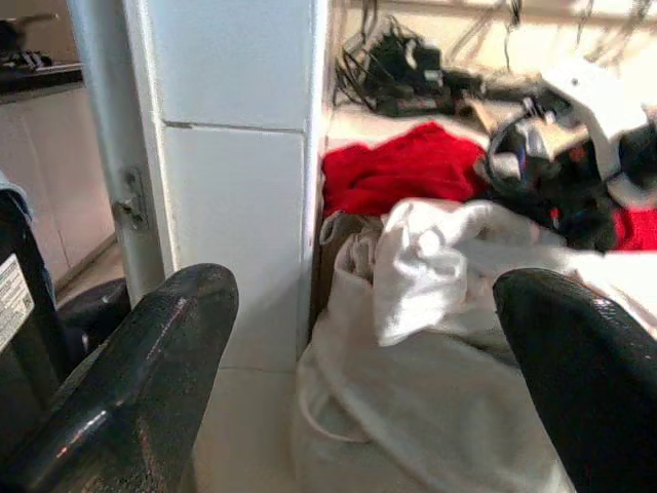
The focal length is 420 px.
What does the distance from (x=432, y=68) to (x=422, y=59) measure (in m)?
0.027

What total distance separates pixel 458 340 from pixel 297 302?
0.180 m

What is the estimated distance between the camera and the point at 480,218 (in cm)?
32.2

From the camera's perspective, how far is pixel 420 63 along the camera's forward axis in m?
0.803

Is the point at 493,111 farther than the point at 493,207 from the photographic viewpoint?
Yes

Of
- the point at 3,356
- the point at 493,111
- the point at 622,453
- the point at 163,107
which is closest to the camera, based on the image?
the point at 622,453

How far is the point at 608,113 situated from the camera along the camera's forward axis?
264 mm

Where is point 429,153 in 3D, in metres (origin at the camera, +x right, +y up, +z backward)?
(0.103, 0.099, -0.425)

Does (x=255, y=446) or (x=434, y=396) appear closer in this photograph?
(x=434, y=396)

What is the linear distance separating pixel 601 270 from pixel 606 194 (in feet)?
0.200

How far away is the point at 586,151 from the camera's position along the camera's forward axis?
27.7cm

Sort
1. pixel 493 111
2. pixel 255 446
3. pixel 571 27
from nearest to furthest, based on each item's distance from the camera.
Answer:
pixel 255 446
pixel 493 111
pixel 571 27

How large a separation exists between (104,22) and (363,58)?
0.625 meters

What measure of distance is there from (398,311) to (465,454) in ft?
0.385

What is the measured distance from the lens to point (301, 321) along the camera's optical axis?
0.419 m

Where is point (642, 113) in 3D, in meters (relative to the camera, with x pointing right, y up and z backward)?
(0.206, 0.090, -0.269)

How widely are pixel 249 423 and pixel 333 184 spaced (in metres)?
0.298

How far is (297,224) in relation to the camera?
0.377 meters

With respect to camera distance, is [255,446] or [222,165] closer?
[222,165]

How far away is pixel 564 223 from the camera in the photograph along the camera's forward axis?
0.321m

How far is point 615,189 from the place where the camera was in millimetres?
269

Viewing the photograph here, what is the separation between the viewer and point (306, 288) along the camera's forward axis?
0.407 m

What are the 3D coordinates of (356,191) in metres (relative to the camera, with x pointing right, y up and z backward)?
(0.027, 0.058, -0.414)
